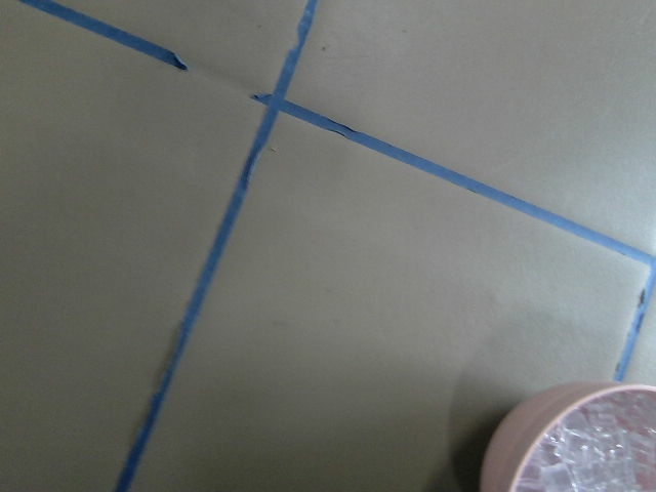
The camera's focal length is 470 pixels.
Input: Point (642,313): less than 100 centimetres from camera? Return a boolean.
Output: True
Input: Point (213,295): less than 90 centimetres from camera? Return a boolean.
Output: True
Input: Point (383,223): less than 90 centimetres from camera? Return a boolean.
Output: True
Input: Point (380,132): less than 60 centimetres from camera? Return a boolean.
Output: True
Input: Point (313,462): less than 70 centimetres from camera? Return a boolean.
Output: True
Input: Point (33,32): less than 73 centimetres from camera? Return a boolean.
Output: True
